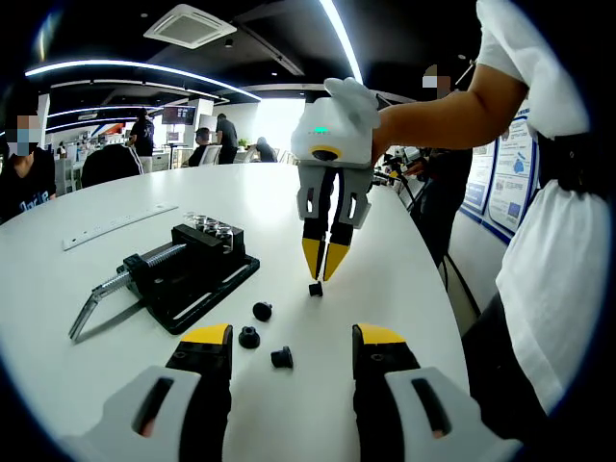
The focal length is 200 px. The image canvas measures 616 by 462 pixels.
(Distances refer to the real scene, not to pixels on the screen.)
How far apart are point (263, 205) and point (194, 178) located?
0.485m

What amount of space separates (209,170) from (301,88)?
443.4 centimetres

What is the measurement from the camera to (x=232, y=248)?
23.8cm

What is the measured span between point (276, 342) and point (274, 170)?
1.266 meters

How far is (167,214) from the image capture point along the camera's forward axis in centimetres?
39.8

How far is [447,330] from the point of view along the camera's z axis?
0.181 meters

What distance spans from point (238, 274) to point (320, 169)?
0.155 m

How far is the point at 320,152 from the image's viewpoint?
16.3 cm

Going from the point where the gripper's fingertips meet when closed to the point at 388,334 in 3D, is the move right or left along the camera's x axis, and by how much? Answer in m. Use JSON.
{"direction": "right", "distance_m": 0.043}

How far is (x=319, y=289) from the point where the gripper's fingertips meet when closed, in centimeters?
11.6

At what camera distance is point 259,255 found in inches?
11.78

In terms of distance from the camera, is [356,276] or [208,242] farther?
[356,276]

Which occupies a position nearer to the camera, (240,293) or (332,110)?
(332,110)

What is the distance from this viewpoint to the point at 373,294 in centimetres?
24.6

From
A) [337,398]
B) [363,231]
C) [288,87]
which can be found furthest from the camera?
[288,87]

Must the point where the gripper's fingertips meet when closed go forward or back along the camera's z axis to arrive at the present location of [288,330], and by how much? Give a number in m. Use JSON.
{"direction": "forward", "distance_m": 0.062}

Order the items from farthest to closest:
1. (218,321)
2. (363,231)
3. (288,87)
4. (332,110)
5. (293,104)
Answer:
(293,104)
(288,87)
(363,231)
(218,321)
(332,110)

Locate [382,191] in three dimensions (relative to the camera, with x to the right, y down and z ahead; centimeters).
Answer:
(55.1, -28.7, 125.8)

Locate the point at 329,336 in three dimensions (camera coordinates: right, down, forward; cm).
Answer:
(2.8, 9.9, 17.6)

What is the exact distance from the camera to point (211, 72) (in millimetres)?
3324

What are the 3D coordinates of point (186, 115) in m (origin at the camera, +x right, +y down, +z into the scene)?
(-1.862, -1.940, 2.502)

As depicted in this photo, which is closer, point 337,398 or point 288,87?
point 337,398

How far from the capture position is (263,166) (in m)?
1.426

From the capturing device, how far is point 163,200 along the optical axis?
1.555ft

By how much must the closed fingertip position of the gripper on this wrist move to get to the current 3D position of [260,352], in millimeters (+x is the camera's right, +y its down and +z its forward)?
(-38, 43, 33)

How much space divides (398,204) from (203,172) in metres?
1.009

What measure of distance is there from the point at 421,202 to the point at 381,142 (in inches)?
35.29
